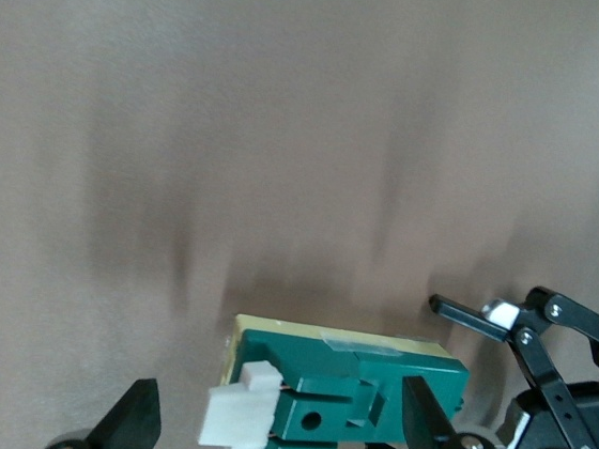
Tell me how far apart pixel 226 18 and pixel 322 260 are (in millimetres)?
113

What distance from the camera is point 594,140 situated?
23.4cm

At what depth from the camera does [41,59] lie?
15.2 cm

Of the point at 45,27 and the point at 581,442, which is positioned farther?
the point at 581,442

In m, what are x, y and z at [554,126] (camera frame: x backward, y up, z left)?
(-0.224, 0.054, -0.140)

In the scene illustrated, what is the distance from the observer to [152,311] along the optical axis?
18.3 cm

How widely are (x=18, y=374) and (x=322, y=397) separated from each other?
0.127 metres

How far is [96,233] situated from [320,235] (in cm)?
9.7

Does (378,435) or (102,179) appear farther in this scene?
(378,435)

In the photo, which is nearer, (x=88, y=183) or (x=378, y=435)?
(x=88, y=183)

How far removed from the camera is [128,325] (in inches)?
7.15

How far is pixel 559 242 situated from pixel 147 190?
232 mm

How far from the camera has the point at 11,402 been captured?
0.573 feet

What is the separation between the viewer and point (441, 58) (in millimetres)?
196

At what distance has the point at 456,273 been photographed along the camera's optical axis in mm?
227

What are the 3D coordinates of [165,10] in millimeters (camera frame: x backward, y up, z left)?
(-160, 82, 51)

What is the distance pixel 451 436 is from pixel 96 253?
0.147m

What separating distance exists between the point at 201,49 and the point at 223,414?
14.1 cm

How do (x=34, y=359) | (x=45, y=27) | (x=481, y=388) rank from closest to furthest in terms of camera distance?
(x=45, y=27) → (x=34, y=359) → (x=481, y=388)

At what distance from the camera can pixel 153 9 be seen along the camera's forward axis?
159mm

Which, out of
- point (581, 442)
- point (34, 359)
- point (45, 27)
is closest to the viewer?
point (45, 27)

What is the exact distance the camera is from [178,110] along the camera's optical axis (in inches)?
6.65

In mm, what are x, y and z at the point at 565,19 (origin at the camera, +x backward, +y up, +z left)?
(-211, 106, -137)
